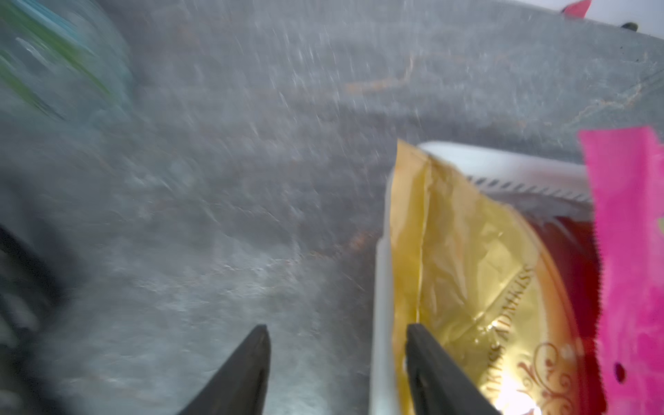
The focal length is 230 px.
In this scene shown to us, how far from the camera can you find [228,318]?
202 millimetres

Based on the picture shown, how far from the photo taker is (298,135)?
255mm

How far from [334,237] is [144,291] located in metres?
0.170

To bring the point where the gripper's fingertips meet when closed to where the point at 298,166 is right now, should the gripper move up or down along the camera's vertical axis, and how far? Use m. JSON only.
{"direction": "up", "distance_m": 0.088}

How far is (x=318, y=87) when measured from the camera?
27.4 centimetres

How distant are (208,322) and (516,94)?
455mm

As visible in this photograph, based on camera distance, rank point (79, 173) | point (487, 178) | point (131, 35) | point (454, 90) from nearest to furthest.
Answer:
point (487, 178) → point (79, 173) → point (131, 35) → point (454, 90)

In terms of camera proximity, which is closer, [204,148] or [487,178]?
[487,178]

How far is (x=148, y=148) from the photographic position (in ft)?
0.742

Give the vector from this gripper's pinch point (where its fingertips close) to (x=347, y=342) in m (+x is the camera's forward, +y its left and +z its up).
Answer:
(0.117, -0.011, -0.067)

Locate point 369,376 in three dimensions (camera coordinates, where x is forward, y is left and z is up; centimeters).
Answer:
(20.9, -3.1, -14.5)

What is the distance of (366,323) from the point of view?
8.60 inches

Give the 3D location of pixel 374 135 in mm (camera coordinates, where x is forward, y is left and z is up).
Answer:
(271, -47, 75)

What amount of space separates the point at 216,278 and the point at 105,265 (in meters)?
0.090

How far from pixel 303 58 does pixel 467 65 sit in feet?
0.748

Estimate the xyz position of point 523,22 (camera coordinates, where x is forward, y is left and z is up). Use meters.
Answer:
(0.369, -0.300, 0.270)

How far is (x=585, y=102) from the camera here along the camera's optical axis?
350mm

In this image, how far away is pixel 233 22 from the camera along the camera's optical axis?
276mm

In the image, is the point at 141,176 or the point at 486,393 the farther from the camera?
the point at 141,176

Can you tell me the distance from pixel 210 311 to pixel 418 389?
0.183m

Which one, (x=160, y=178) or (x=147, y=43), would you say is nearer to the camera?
(x=160, y=178)

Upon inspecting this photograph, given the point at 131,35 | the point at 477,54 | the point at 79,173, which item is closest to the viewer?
the point at 79,173

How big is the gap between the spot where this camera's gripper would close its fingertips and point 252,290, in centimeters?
13.9

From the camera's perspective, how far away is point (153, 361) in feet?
0.613

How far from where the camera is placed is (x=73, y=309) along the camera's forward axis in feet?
0.610

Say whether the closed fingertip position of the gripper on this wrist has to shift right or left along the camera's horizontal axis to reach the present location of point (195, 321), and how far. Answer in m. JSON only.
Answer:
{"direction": "left", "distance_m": 0.119}

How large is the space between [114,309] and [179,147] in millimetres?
142
